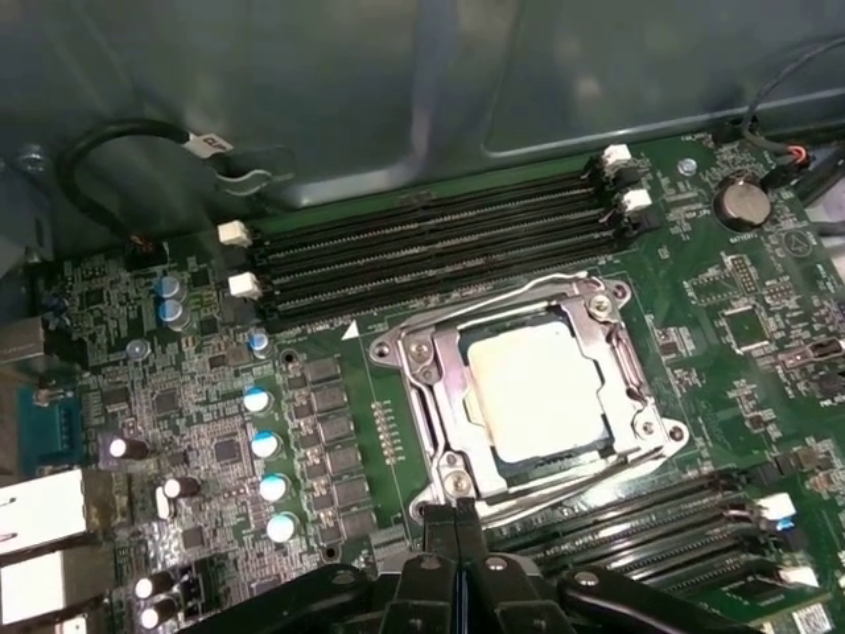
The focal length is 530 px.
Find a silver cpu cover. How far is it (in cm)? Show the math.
Pixel: (526, 386)
Edge pixels: (419, 431), (640, 366)
Span in pixels = √((640 - 419)² + (431 - 366)²) = 230 px
Actual span ≈ 8.3 cm
Distance from the camera = focal length · actual span / span in pixels = 530 · 8.3 / 230 = 19.1 cm
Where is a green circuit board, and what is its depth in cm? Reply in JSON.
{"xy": [726, 300], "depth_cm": 20.6}
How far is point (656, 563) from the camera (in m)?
0.169
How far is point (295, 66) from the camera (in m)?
0.144
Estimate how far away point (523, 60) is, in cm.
16.3
